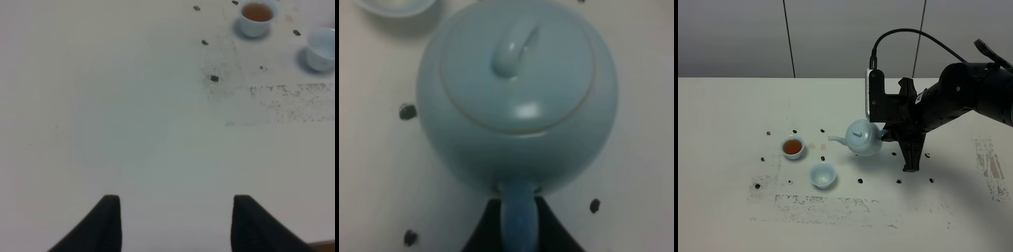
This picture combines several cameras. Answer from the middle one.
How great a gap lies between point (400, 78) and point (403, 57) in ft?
0.046

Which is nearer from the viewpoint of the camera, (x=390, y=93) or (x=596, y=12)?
(x=390, y=93)

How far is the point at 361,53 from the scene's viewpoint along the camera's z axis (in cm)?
22.6

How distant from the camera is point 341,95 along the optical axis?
0.220 metres

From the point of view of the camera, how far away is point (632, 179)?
0.301 metres

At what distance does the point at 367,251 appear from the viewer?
0.098m

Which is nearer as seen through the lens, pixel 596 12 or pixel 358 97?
pixel 358 97

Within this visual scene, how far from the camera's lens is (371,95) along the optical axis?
0.742 ft

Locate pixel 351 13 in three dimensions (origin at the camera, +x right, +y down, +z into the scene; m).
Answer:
(-0.099, -0.071, 0.226)

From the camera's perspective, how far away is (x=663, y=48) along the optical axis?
0.313m

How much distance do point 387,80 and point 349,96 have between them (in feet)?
0.083

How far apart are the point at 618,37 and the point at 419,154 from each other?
187 mm

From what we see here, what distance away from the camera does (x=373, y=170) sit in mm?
227

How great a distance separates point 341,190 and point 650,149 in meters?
0.242

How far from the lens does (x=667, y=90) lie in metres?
0.315

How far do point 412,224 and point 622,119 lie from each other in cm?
18.5

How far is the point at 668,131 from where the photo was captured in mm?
316

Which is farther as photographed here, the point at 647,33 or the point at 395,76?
the point at 647,33

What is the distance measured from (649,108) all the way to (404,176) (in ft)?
0.687

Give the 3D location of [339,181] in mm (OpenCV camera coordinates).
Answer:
(-104, 35, 221)

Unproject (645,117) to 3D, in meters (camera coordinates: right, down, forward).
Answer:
(0.118, -0.007, 0.307)
